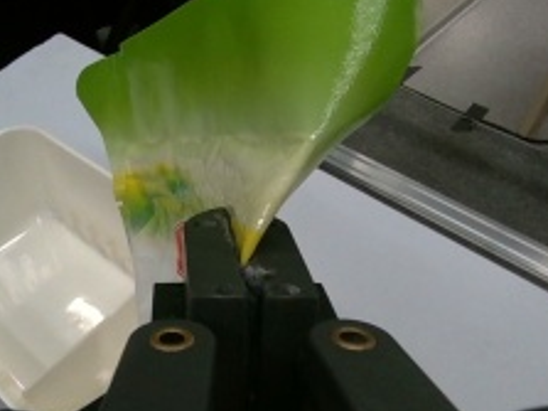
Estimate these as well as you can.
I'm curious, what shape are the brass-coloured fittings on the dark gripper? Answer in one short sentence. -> They are round, like small rings.
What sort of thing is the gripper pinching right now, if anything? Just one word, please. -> Packet
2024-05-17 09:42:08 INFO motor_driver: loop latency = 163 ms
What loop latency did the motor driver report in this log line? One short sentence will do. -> The motor driver reported a loop latency of 163 ms.
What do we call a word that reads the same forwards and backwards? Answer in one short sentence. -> It is called a palindrome.
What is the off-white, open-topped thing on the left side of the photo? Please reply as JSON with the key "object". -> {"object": "plastic bin"}
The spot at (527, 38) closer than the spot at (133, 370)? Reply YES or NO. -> NO.
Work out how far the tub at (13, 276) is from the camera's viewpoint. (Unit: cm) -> 40.4
